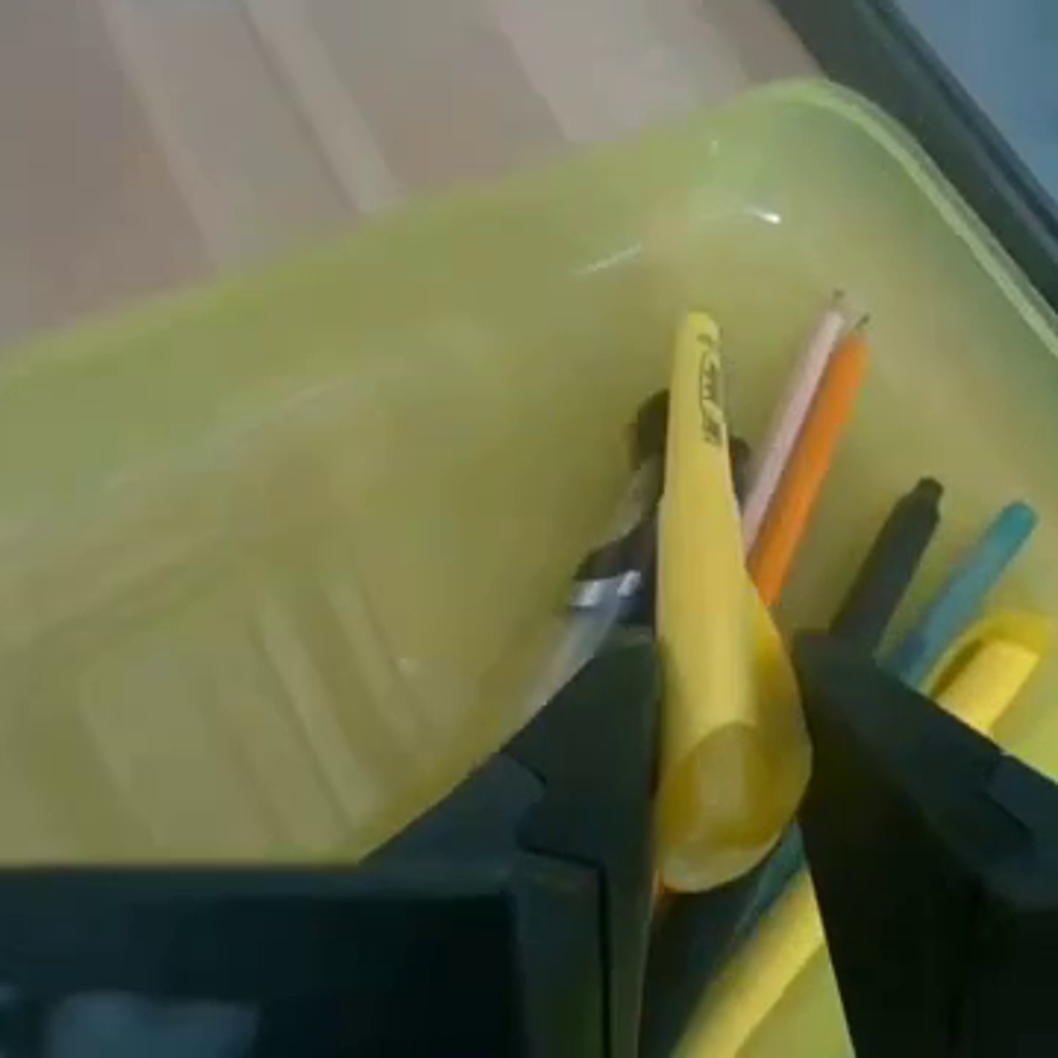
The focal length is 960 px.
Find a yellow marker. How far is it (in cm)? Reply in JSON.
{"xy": [988, 665], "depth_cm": 19.1}
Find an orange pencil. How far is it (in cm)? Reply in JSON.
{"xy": [780, 533], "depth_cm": 16.5}
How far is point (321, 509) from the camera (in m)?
0.165
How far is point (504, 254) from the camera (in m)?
0.206
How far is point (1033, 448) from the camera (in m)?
0.230
